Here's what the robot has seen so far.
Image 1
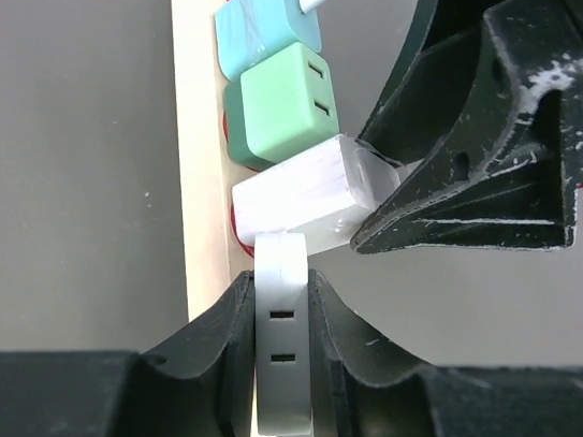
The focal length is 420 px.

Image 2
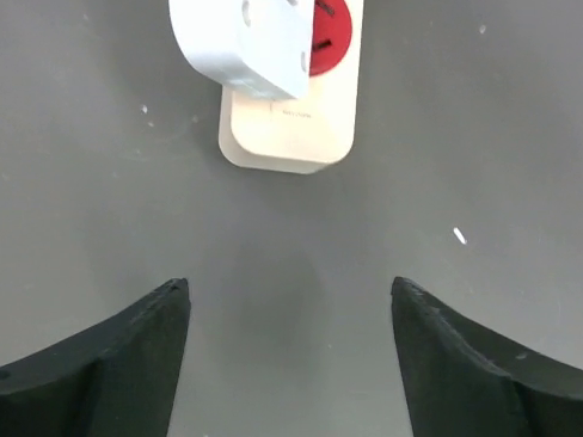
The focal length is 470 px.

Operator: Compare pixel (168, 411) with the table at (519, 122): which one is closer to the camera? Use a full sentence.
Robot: In the comparison between pixel (168, 411) and the table at (519, 122), the closer to the camera is pixel (168, 411).
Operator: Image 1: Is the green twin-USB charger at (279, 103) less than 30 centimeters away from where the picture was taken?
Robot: yes
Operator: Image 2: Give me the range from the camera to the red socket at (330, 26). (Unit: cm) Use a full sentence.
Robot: From where the picture was taken, the red socket at (330, 26) is about 16.0 centimeters away.
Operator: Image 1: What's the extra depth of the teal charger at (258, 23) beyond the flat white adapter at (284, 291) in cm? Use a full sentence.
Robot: From the viewpoint, the teal charger at (258, 23) is farther than the flat white adapter at (284, 291) by approximately 6.4 centimeters.
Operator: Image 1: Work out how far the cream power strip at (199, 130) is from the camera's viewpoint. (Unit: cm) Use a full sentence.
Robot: The estimated depth of the cream power strip at (199, 130) from the camera is 19.5 centimeters.
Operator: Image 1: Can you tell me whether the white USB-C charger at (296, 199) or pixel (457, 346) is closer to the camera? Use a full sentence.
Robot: Between the white USB-C charger at (296, 199) and pixel (457, 346), the one closer to the camera is the white USB-C charger at (296, 199).
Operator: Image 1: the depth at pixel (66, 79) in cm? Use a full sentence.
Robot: In camera coordinates, pixel (66, 79) has a depth of 23.0 centimeters.
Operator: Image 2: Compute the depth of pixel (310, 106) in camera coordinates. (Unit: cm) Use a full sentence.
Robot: The distance from the camera to pixel (310, 106) is 16.5 centimeters.
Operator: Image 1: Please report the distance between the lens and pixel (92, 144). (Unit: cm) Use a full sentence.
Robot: The estimated depth of pixel (92, 144) from the camera is 22.8 centimeters.
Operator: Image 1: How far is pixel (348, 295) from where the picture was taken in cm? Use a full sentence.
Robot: From the look of it, pixel (348, 295) is 25.5 centimeters from the camera.
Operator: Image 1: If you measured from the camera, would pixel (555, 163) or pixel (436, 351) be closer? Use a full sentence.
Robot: In the comparison between pixel (555, 163) and pixel (436, 351), the closer to the camera is pixel (555, 163).
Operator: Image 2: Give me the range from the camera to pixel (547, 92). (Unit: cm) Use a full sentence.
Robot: The z-distance from the camera to pixel (547, 92) is 20.4 centimeters.
